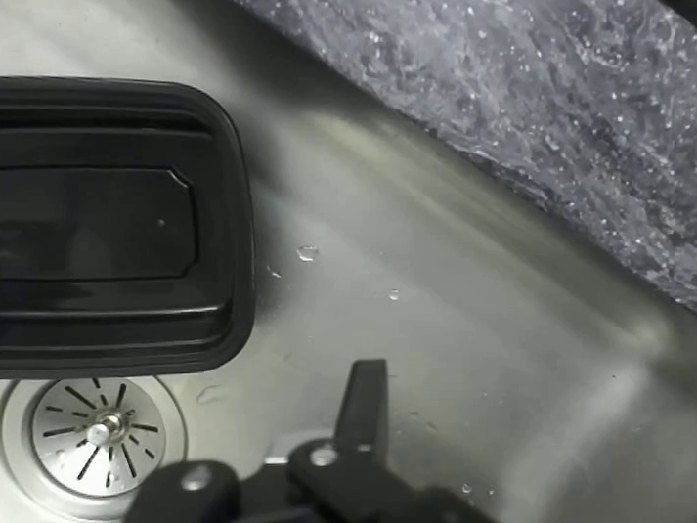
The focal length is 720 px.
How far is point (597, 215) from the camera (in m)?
0.275
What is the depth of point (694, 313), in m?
0.287
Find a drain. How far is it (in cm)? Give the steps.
Position in the image: (91, 432)
Edge pixels: (2, 448), (184, 448)
Apparent size = 184 − 2 = 182 px
Actual size ≈ 10.6 cm
Distance from the camera = focal length × actual size ÷ apparent size = 720 × 10.6 ÷ 182 = 41.9 cm
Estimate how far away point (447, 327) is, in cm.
42.8
